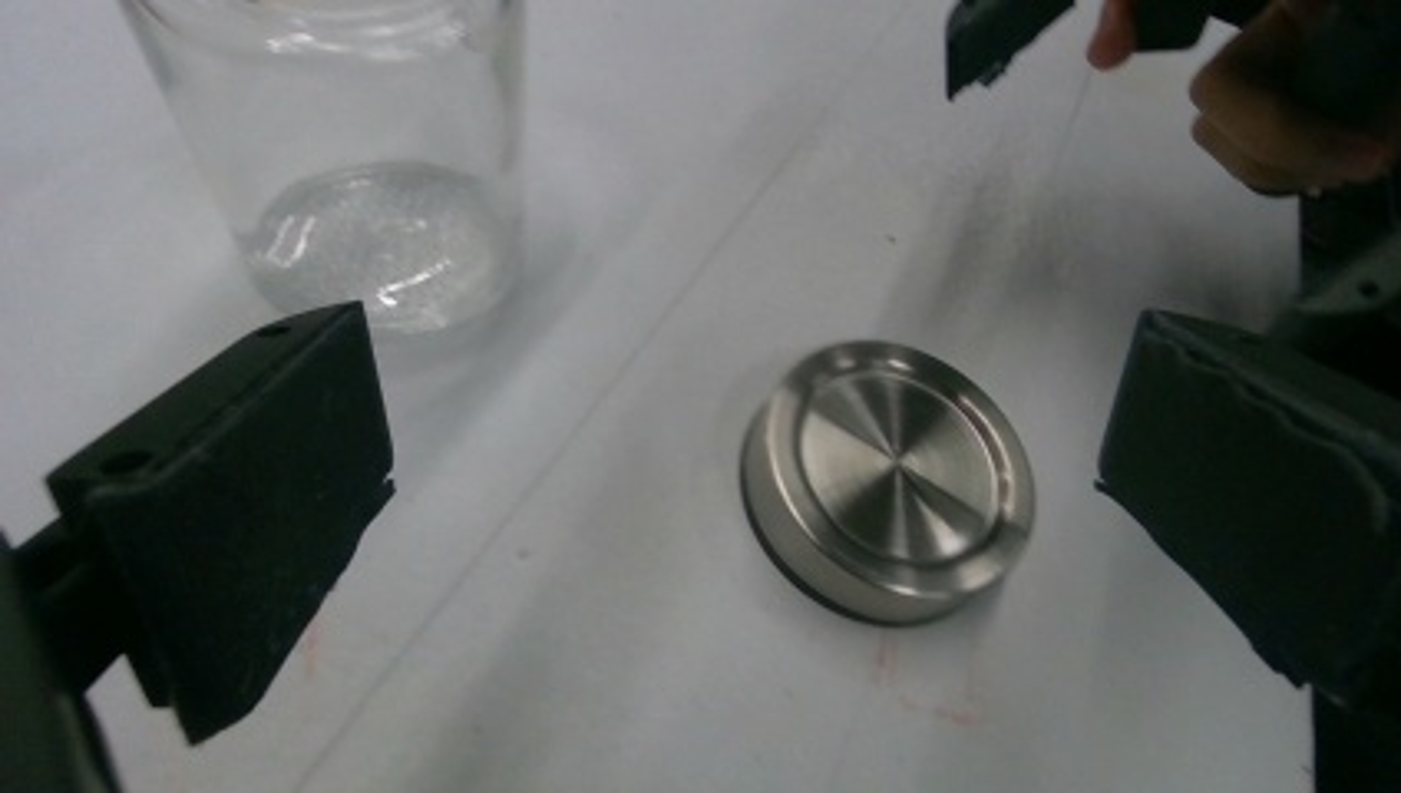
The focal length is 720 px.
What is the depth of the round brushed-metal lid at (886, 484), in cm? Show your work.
Actual size ≈ 6.8 cm
Opposite edges: (783, 382), (987, 585)
Size in the image = √((987 − 783)² + (585 − 382)²) = 288 px
Depth = focal length × actual size / size in the image = 720 × 6.8 / 288 = 17.0 cm
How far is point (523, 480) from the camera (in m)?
0.175
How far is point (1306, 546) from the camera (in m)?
0.060
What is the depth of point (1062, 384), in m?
0.230
